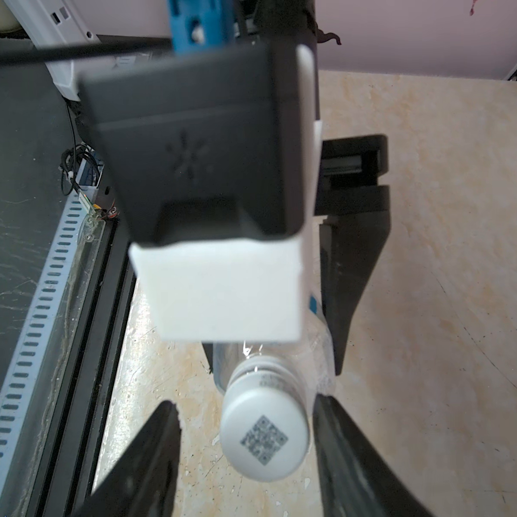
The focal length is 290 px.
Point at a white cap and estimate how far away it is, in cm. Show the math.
Location: (263, 422)
Endpoints: (220, 418), (307, 418)
Size in the image = 307 - 220 = 87 px
True size ≈ 2.8 cm
Distance = focal length · true size / size in the image = 290 · 2.8 / 87 = 9.3 cm
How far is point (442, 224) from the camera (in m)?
0.445
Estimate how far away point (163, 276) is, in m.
0.050
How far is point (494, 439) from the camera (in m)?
0.334
